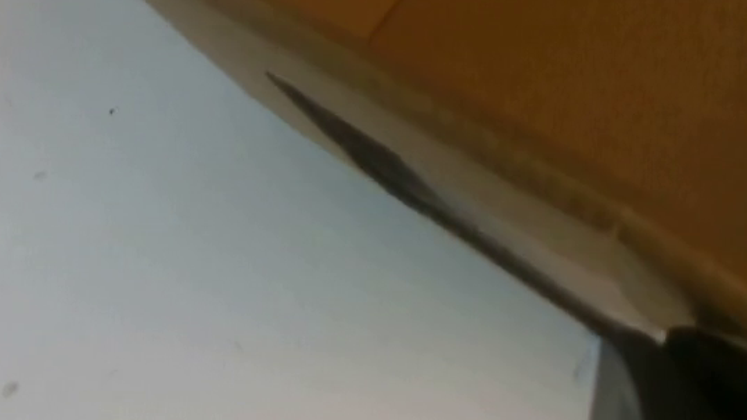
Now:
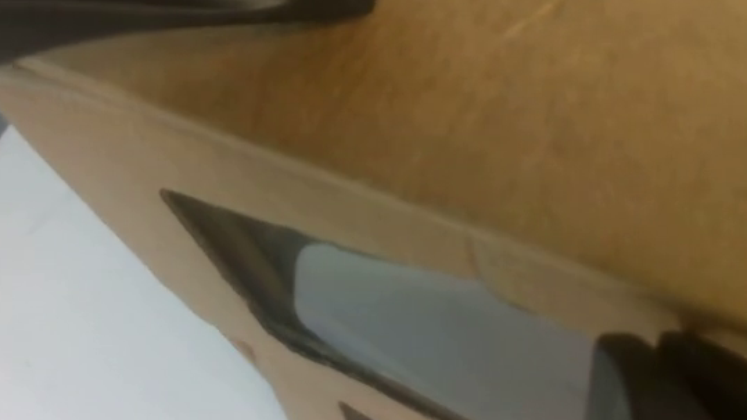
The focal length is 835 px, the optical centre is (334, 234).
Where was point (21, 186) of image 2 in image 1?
out of view
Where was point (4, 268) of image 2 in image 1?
out of view
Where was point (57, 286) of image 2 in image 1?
out of view
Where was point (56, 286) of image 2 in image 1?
out of view
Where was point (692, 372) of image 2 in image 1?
on the gripper
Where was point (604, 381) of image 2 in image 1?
on the gripper
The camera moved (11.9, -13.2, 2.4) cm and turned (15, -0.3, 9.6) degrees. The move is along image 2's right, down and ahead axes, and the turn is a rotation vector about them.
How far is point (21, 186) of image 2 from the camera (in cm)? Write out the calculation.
Match in image 1: out of view, so can't triangulate
Depth by eye ≈ 63.7 cm
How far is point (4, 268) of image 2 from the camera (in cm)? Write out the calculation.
Match in image 1: out of view, so can't triangulate
Depth by eye ≈ 58.9 cm
